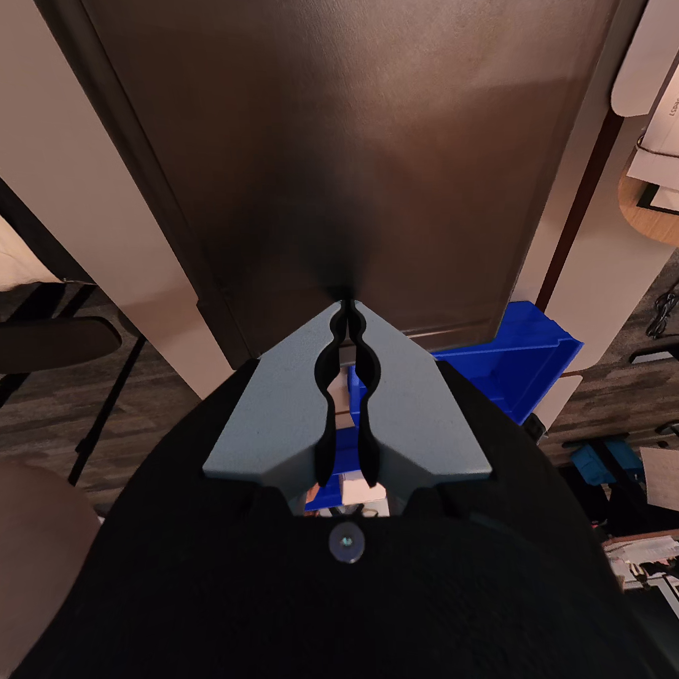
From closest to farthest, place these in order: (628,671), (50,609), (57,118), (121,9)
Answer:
(628,671) < (121,9) < (50,609) < (57,118)

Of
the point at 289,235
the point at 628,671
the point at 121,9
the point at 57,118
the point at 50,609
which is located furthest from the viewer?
the point at 57,118

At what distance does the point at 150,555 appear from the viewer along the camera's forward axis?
0.053 meters

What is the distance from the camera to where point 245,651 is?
0.135 ft

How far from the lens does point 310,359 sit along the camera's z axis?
0.314 ft

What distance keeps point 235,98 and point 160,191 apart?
0.143 ft

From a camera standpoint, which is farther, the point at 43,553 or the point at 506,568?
the point at 43,553

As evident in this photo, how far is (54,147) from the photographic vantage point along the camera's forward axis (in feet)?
0.899

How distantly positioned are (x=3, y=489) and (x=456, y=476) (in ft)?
1.083

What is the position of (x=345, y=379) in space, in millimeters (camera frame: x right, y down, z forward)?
(11, 72, 563)

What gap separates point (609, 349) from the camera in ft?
5.744

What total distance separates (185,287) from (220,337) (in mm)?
269

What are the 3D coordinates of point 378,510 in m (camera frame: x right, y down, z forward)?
(0.138, 0.601, 1.100)

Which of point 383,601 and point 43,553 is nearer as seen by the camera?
point 383,601

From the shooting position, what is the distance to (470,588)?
0.150 ft

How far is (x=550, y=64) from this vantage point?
94mm

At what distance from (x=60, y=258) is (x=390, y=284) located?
47.0cm

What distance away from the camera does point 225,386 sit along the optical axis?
8.6 centimetres

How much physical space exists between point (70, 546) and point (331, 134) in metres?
0.328

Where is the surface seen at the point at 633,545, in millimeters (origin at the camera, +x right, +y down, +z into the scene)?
(2142, 1490, 2230)

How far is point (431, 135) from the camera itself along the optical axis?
10.6 centimetres

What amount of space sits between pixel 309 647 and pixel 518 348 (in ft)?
1.329

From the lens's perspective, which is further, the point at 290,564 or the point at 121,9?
the point at 121,9
